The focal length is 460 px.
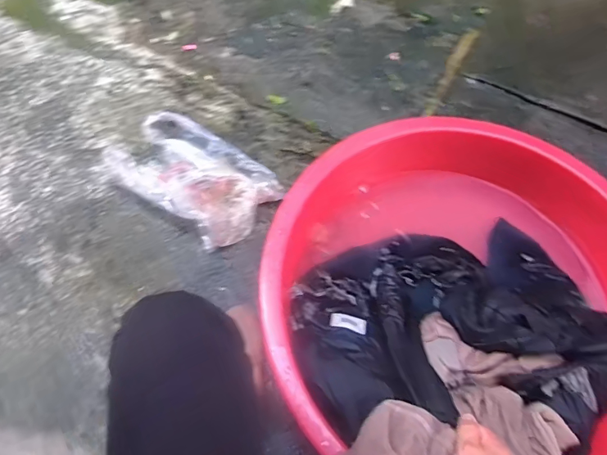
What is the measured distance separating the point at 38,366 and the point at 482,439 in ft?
2.339

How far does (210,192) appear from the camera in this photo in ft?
3.142

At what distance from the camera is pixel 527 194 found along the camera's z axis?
0.948m

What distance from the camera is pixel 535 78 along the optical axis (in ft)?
3.999

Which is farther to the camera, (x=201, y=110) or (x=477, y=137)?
(x=201, y=110)

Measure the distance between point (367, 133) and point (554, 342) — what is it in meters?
0.481

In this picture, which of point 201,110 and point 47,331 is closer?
point 47,331

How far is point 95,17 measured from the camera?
119.0 centimetres

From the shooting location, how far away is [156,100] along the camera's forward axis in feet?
3.503

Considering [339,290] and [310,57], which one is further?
[310,57]

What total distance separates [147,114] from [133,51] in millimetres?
255

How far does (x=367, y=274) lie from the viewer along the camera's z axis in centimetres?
87.0

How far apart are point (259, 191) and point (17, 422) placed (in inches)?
23.53

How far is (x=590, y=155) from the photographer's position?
1221mm

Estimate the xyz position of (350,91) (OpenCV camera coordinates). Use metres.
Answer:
(0.118, -0.356, 1.226)

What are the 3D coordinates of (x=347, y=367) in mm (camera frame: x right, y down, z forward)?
(63, 207, 692)

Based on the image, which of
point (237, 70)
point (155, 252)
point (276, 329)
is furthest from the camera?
point (237, 70)

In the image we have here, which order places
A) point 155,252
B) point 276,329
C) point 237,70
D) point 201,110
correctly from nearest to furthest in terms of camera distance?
point 276,329 → point 155,252 → point 201,110 → point 237,70

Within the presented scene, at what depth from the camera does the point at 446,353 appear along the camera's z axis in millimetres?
790

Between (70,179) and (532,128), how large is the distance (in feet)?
3.654

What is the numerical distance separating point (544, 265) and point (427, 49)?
2.130ft

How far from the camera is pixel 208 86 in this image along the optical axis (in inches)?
44.59

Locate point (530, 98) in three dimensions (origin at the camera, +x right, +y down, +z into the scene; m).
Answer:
(0.559, -0.322, 1.219)
